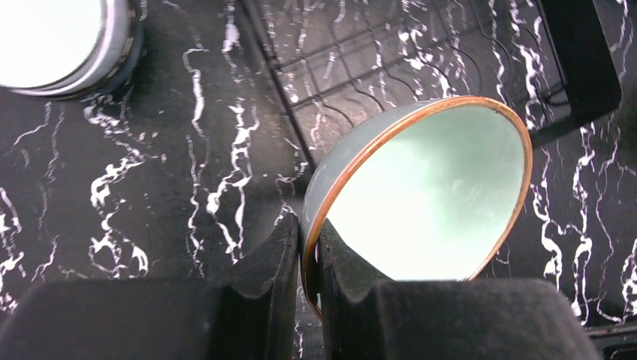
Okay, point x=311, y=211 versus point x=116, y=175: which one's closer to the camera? point x=311, y=211
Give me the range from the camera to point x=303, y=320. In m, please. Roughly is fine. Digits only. 0.34
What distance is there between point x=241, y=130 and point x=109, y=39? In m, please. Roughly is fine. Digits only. 0.13
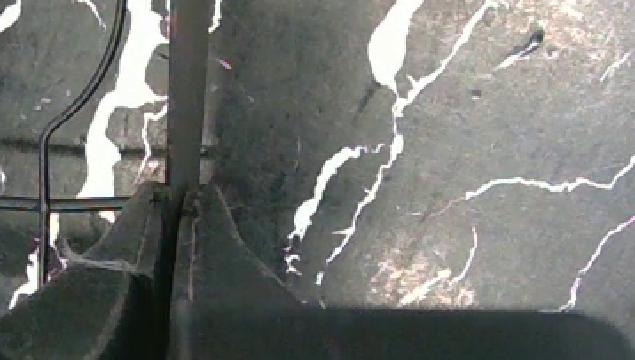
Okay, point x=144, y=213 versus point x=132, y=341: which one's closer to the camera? point x=132, y=341
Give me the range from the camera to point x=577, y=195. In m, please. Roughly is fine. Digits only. 0.19
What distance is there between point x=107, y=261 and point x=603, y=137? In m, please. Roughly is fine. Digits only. 0.13
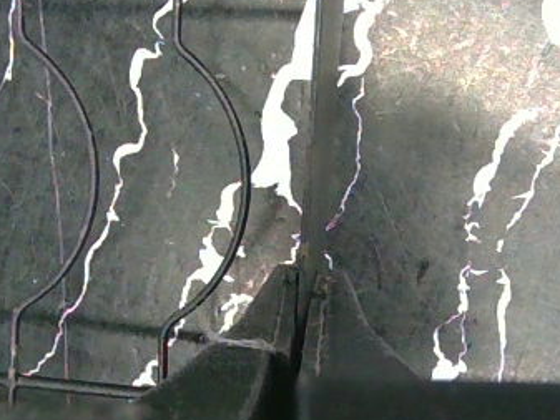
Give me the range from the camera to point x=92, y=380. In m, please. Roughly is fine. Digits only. 0.19
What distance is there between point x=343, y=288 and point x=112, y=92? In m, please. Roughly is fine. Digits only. 0.09
